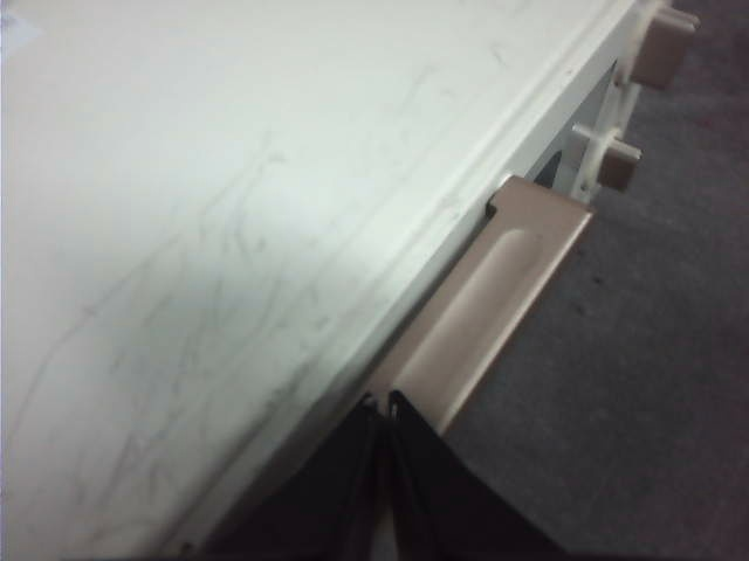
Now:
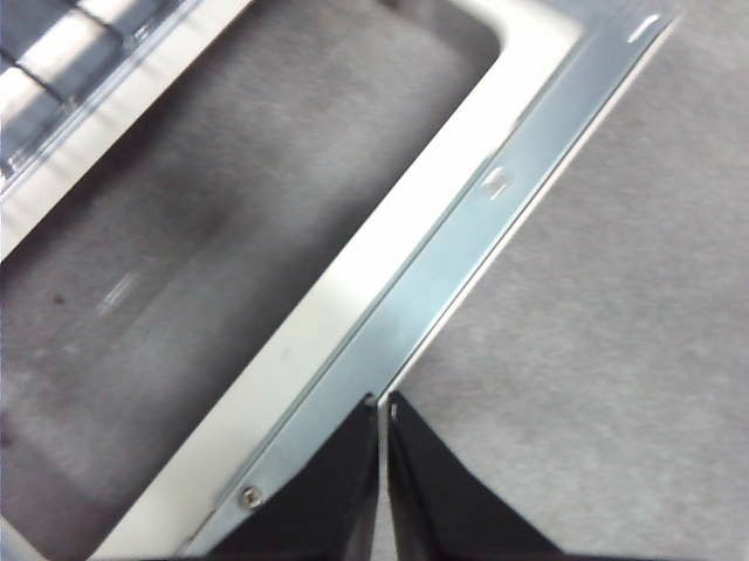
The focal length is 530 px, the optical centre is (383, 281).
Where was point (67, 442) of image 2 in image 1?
out of view
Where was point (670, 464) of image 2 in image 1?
out of view
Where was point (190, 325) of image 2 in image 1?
out of view
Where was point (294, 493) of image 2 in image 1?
on the gripper
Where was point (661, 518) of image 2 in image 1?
out of view
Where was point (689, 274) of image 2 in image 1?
out of view
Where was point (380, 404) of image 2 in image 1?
on the gripper
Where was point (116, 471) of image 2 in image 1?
out of view
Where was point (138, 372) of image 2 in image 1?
out of view
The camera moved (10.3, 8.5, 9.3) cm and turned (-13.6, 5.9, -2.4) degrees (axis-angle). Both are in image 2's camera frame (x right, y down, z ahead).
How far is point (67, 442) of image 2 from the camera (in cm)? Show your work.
Match in image 1: out of view, so can't triangulate
Depth by eye ~ 20.1 cm
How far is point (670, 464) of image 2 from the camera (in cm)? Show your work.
Match in image 1: out of view, so can't triangulate
Depth by eye ~ 19.1 cm
